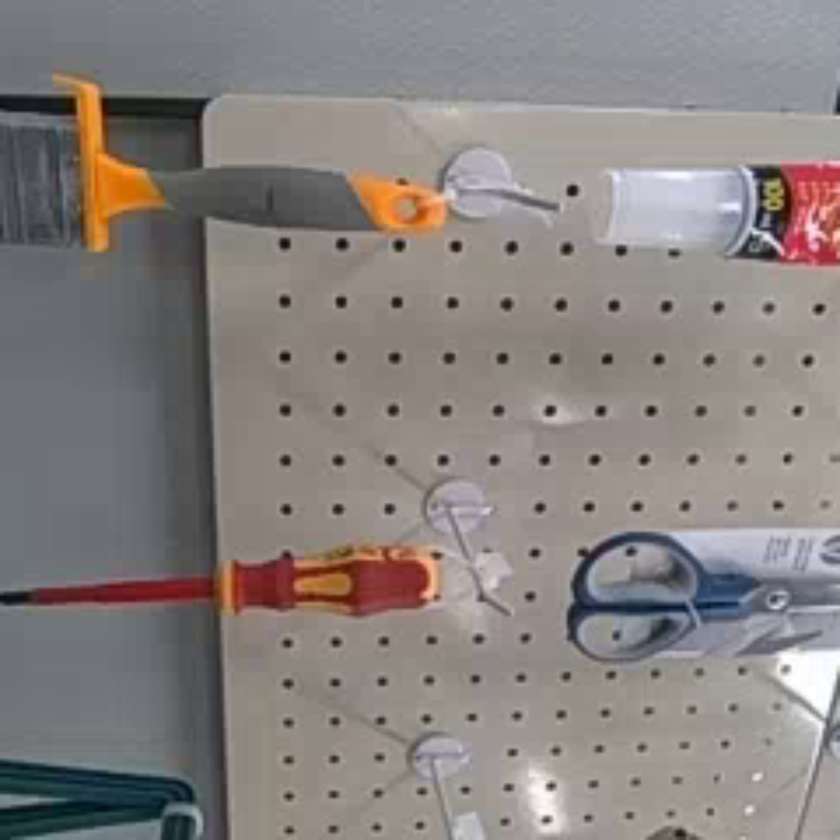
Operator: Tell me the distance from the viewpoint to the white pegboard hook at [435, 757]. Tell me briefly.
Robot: Estimated at 48.5 cm.
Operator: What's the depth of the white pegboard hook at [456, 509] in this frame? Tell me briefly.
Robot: Roughly 42.9 cm.
